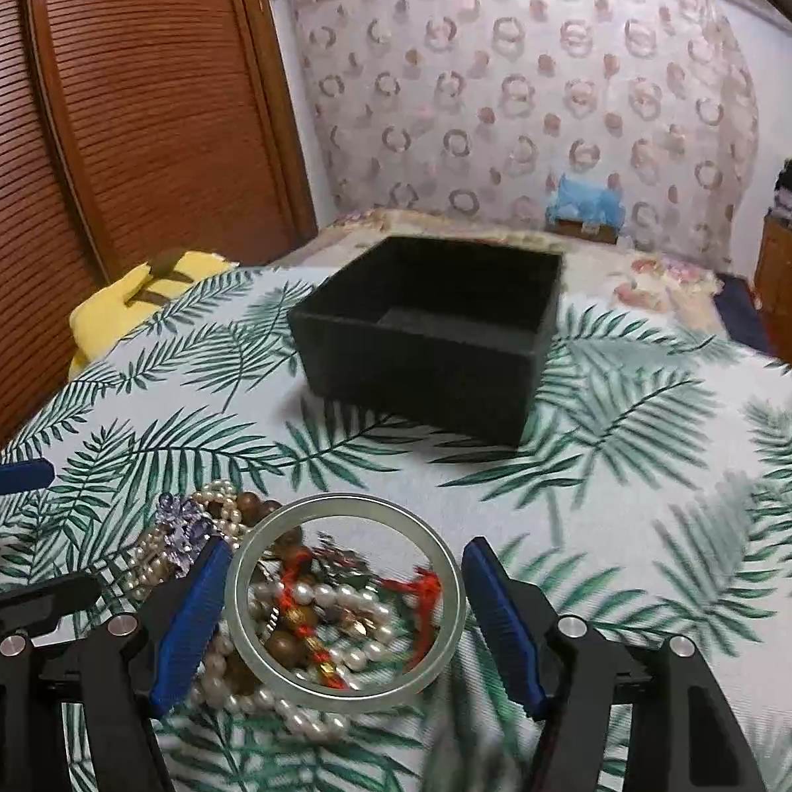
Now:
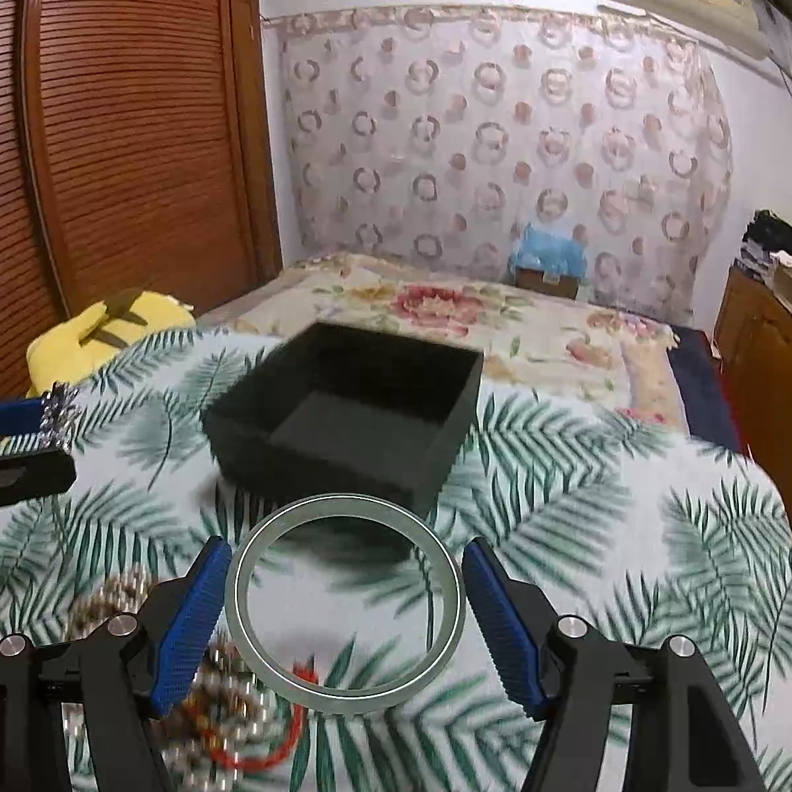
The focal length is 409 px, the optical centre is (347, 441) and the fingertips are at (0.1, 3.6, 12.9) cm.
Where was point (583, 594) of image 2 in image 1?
[690, 484]
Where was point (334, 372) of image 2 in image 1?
[414, 282]
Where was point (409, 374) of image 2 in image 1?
[494, 279]
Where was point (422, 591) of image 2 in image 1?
[539, 484]
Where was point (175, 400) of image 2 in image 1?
[241, 329]
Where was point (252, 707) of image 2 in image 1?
[373, 621]
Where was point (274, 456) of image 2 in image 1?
[378, 345]
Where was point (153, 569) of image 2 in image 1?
[237, 484]
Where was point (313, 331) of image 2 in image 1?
[387, 243]
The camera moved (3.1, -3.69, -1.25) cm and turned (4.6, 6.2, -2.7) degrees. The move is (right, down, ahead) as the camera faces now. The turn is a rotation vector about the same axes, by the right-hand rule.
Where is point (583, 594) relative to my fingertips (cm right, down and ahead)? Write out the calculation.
Same point in image 1: (690, 484)
Lens distortion: too large to triangulate
Estimated depth ≈ 17.5 cm
Right of the camera ≈ 12.2 cm
Down from the camera ≈ 7.9 cm
From the fingertips = (right, down, depth) - fingertips = (12.2, 7.9, 17.5) - (0.1, 3.6, 12.9) = (12.1, 4.3, 4.6) cm
Would the fingertips close on that exact spot? no
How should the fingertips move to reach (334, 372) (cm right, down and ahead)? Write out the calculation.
Same point in image 1: (414, 282)
Lens distortion: too large to triangulate
Estimated depth ≈ 30.8 cm
Right of the camera = (x - centre x) × depth / focal length = (334 - 347) × 30.8 / 409 = -1.0 cm
Down from the camera = (y - centre y) × depth / focal length = (372 - 441) × 30.8 / 409 = -5.2 cm
From the fingertips = (right, down, depth) - fingertips = (-1.0, -5.2, 30.8) - (0.1, 3.6, 12.9) = (-1.1, -8.8, 17.9) cm
Would the fingertips close on that exact spot? no
